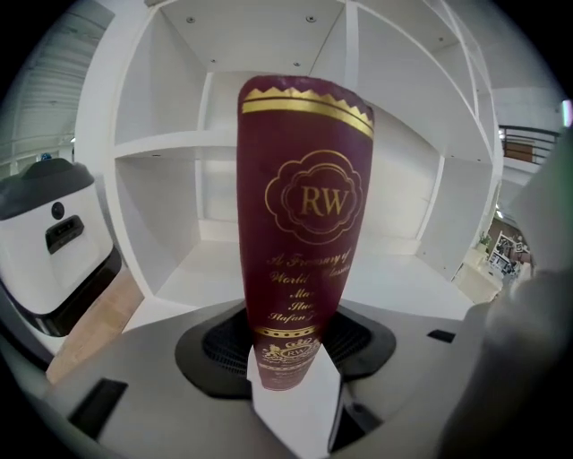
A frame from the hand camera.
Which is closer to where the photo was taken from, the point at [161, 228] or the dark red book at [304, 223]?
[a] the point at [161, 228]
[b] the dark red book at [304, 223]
b
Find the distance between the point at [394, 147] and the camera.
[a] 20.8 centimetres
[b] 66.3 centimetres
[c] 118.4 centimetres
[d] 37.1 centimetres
d
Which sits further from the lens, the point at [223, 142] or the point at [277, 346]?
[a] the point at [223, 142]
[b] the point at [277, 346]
a
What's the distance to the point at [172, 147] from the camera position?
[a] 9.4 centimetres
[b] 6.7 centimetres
a
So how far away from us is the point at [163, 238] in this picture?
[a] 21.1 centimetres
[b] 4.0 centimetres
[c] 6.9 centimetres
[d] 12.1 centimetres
a
